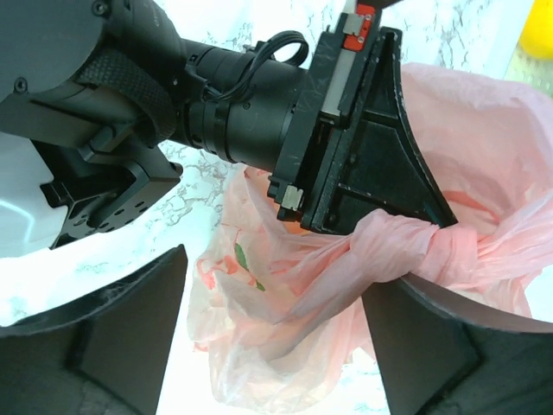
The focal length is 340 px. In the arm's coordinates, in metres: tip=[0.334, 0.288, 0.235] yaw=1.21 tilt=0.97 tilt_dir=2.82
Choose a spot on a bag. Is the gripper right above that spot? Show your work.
Bag: at (277, 319)
Spot straight below the gripper: (284, 248)
Error right in the picture ≈ 0.002 m
Error up in the picture ≈ -0.028 m
Picture right, in the arm's axes = (cos(yaw), sin(yaw)) = (cos(1.21), sin(1.21)) = (0.353, 0.936)
Picture up, in the arm's axes = (-sin(yaw), cos(yaw)) = (-0.936, 0.353)
Move = error right · picture right + error up · picture up = 0.002 · (0.353, 0.936) + (-0.028) · (-0.936, 0.353) = (0.027, -0.008) m
New position = tip + move = (0.334, 0.288) + (0.027, -0.008) = (0.361, 0.280) m
Distance to move = √(0.027² + (-0.008)²) = 0.028 m
Lined up (within 0.02 m)? 0.028 ≥ 0.02, so no
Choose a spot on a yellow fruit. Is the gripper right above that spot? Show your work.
Yellow fruit: at (537, 38)
Spot straight below the gripper: (284, 248)
Error right in the picture ≈ 0.249 m
Error up in the picture ≈ 0.201 m
Picture right, in the arm's axes = (cos(yaw), sin(yaw)) = (cos(1.21), sin(1.21)) = (0.353, 0.936)
Picture up, in the arm's axes = (-sin(yaw), cos(yaw)) = (-0.936, 0.353)
Move = error right · picture right + error up · picture up = 0.249 · (0.353, 0.936) + 0.201 · (-0.936, 0.353) = (-0.100, 0.304) m
New position = tip + move = (0.334, 0.288) + (-0.100, 0.304) = (0.234, 0.592) m
Distance to move = √((-0.100)² + 0.304²) = 0.320 m
Lined up (within 0.02 m)? 0.320 ≥ 0.02, so no
